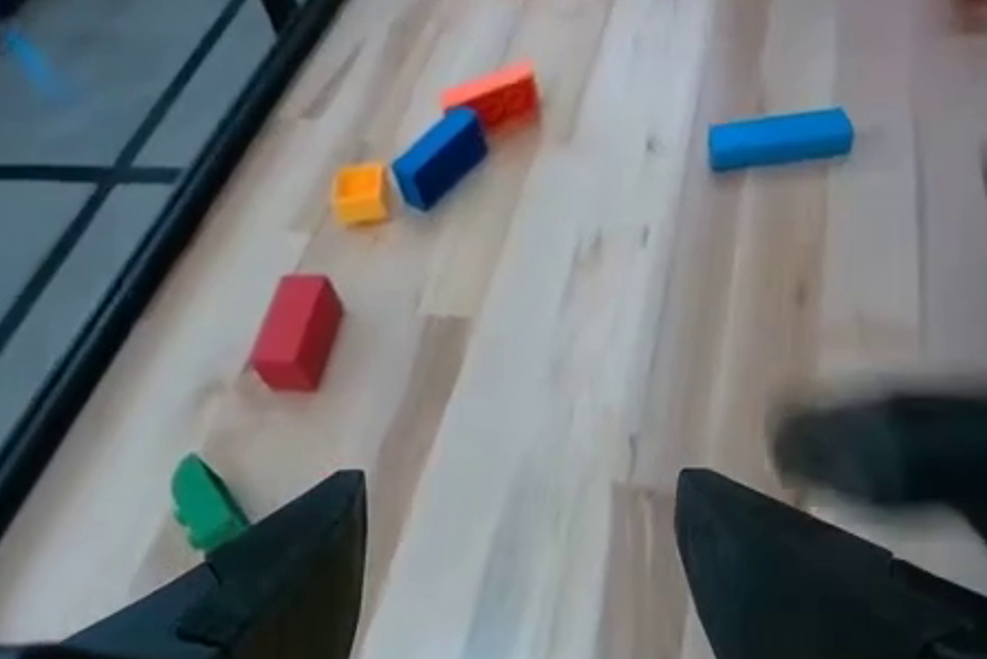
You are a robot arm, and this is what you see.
Q: What's the actual width across the red block at (294, 349)? A rough figure will do. Tell me briefly.
A: 4 cm wide.
Q: how far away is the red block at (294, 349) from the camera in this shot
A rough figure will do. Tell me briefly.
A: About 38 cm from the camera.
Q: What is the longest dimension of the red block at (294, 349)? A rough figure will do. Tell me briefly.
A: 7 cm.
Q: Figure out whether the small orange block at (362, 184) or the green block at (210, 514) is nearer the camera. Tell me briefly.
A: The green block is closer to the camera.
